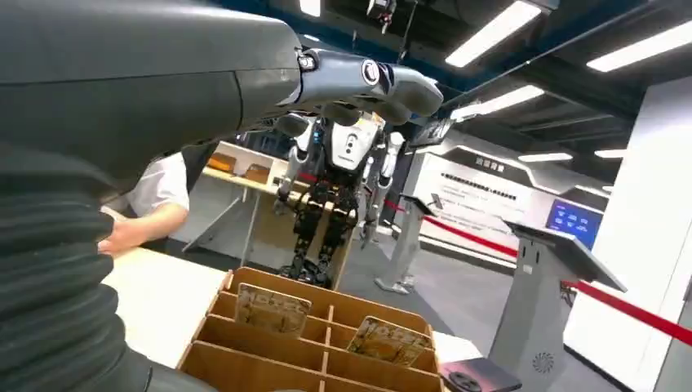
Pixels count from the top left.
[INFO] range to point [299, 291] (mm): 326
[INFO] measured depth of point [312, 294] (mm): 325
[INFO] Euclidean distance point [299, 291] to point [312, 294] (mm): 12
